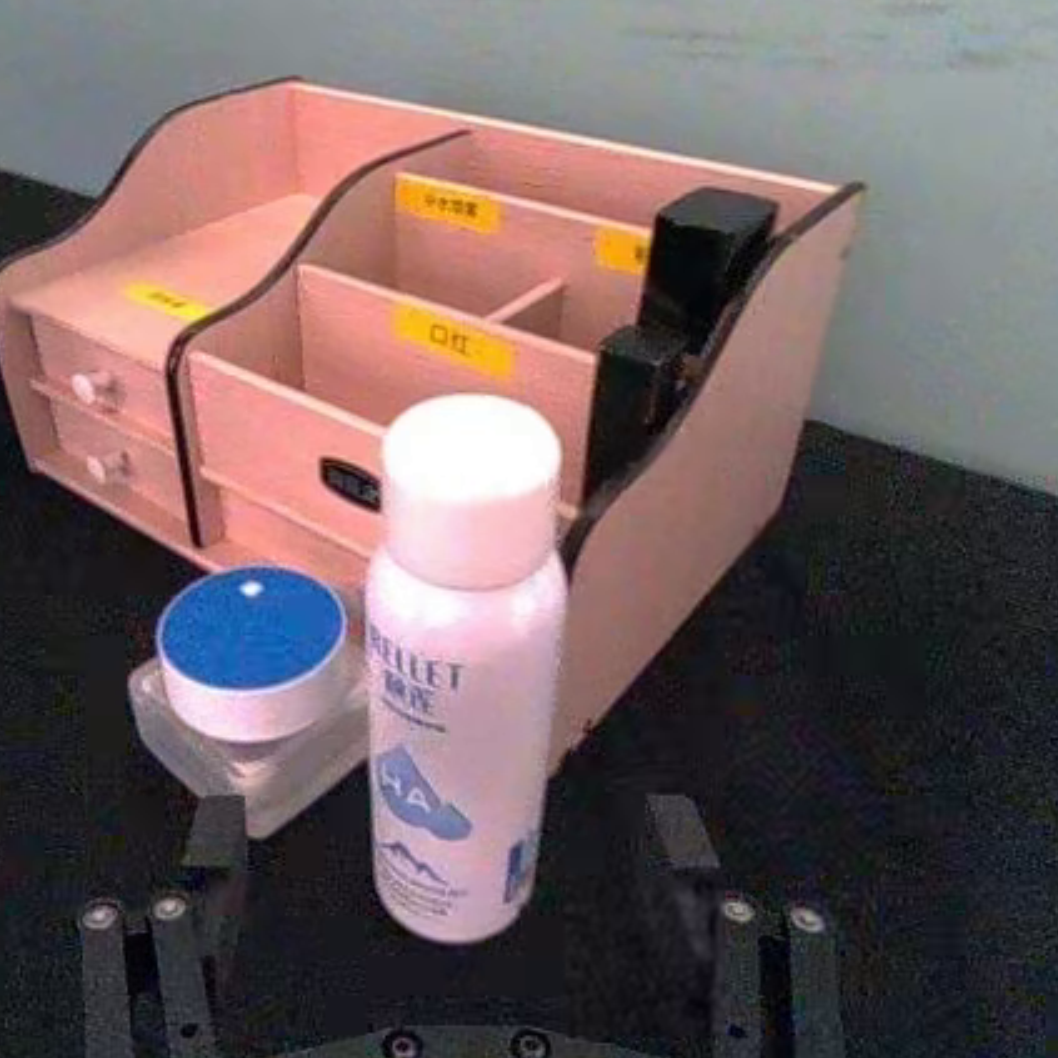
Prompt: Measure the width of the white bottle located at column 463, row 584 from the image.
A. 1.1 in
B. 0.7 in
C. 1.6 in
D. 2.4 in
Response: C

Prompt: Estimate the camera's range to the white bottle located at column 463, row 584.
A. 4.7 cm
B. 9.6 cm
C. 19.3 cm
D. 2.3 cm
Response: C

